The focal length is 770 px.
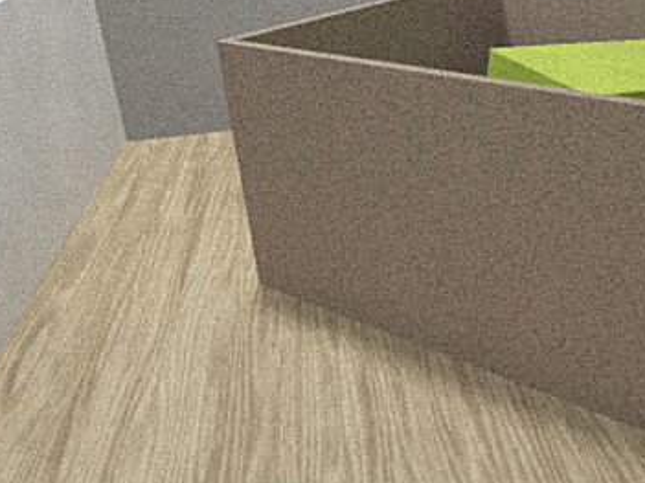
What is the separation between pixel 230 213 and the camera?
876mm

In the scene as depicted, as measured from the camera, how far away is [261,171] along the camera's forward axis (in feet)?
2.157

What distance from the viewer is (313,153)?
602 mm

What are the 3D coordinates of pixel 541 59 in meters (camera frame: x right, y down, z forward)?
(0.168, -0.142, 0.576)

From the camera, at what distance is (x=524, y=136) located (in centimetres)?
45.3

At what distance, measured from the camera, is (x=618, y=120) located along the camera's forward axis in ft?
1.318

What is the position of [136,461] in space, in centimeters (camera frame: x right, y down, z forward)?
(-11.2, 13.8, 54.5)

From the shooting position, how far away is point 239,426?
1.828 feet

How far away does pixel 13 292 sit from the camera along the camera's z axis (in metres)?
0.732

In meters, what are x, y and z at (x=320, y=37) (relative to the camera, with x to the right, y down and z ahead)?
(-0.002, -0.181, 0.691)

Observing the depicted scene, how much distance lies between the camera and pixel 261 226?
689 mm

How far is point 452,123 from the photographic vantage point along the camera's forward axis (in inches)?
19.29
